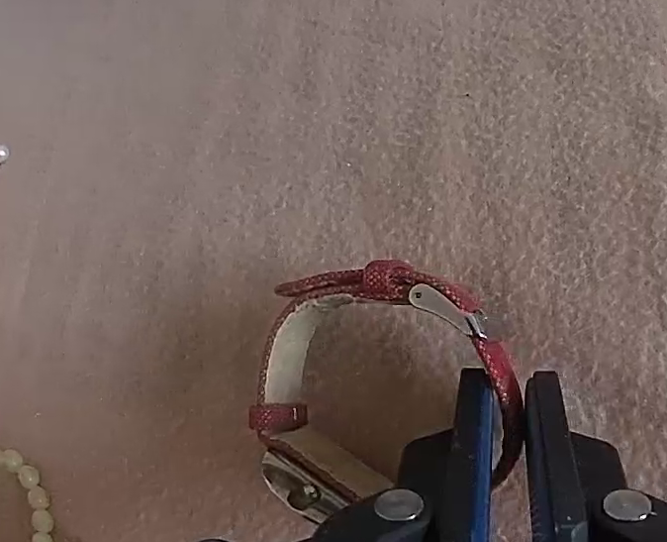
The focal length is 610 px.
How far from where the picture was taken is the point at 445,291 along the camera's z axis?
0.404ft

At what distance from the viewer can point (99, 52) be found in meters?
0.265

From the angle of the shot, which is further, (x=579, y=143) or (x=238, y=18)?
(x=238, y=18)

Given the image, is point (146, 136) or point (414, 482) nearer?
point (414, 482)

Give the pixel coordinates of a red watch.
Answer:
(333, 330)

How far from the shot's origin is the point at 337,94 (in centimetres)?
19.0

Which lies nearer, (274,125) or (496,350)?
(496,350)

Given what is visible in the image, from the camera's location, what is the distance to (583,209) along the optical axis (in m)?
0.142

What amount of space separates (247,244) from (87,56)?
16.1 centimetres

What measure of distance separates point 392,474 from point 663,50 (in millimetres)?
138

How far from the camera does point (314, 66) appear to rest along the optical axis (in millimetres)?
200

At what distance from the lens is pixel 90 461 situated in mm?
181

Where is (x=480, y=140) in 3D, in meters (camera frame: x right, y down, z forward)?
(0.040, -0.036, 0.161)

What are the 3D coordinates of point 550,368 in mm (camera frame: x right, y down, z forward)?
(49, 23, 132)

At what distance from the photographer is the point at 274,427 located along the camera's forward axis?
13.3cm

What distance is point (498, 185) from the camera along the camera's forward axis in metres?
0.154

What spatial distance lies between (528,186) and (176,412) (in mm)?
118

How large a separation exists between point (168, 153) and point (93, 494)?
0.389 feet
